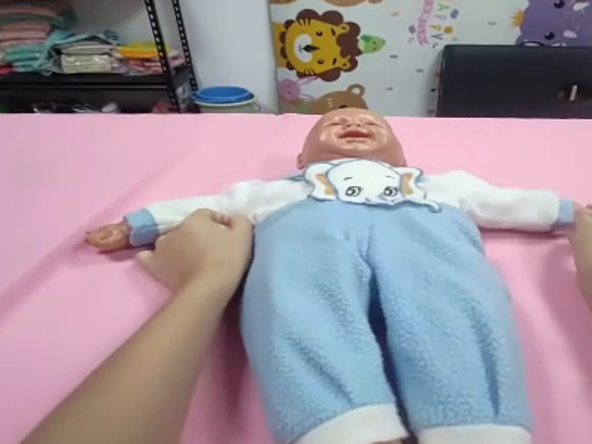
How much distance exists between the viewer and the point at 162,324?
295 millimetres

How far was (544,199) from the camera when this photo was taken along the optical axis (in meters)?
0.437

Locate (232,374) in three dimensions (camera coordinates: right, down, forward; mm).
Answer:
(-38, 127, 322)

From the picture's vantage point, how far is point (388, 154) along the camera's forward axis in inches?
18.15

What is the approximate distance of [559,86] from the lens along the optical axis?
7.200 ft

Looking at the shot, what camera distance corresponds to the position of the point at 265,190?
0.456 meters

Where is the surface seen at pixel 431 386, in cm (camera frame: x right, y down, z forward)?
(7.1, 11.2, 24.7)

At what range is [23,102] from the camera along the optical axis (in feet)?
7.883

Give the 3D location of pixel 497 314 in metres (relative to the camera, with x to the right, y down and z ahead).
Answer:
(0.116, 0.070, 0.265)

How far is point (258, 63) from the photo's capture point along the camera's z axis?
2.196m

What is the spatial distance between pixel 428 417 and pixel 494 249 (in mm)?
242

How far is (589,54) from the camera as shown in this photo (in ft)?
6.930

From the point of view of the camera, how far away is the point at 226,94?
7.294 ft
